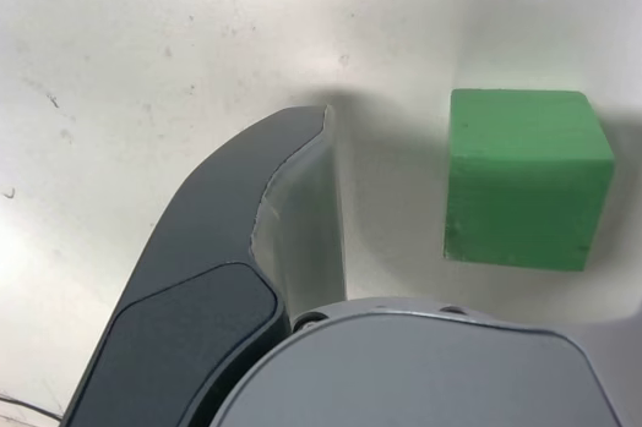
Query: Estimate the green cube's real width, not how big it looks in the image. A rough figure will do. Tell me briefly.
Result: The real-world width of the green cube is close to 0.04 m.
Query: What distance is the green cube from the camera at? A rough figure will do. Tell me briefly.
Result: From where the picture was taken, the green cube is about 0.13 m away.
